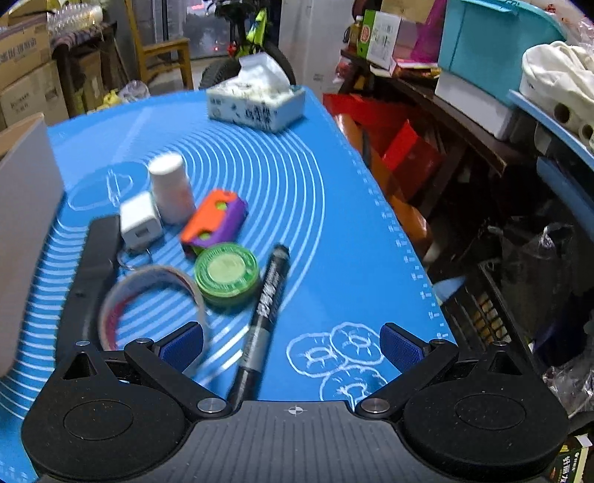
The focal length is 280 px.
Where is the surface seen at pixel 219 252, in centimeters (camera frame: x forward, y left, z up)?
(20.7, 5.9, 0.7)

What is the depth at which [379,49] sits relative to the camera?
72.7 centimetres

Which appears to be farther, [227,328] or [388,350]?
[227,328]

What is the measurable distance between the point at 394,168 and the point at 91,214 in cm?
78.0

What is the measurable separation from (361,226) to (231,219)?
12.4 centimetres

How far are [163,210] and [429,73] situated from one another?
2.808 feet

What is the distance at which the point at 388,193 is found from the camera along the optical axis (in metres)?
0.696

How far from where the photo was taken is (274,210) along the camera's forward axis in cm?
26.9

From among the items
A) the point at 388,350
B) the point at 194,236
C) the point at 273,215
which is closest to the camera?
the point at 388,350

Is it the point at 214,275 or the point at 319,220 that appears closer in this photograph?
the point at 214,275

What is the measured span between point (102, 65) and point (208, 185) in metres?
1.733

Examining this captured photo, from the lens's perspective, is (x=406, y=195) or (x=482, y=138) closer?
(x=482, y=138)

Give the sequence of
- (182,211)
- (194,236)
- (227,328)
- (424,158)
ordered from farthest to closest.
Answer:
(424,158), (182,211), (194,236), (227,328)

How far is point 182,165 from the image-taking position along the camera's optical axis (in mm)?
215

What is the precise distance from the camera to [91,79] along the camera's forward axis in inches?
37.37

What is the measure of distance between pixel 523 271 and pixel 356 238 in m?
0.431

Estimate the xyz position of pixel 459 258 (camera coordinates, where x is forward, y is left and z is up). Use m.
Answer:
(0.695, -0.460, 0.011)

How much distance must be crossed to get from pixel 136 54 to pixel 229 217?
6.684ft

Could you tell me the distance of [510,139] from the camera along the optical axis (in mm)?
476

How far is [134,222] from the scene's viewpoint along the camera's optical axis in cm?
20.9

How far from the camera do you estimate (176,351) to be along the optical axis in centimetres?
10.1

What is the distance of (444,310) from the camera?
59.1cm

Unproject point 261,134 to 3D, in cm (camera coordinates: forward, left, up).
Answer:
(36.5, 5.1, 18.3)
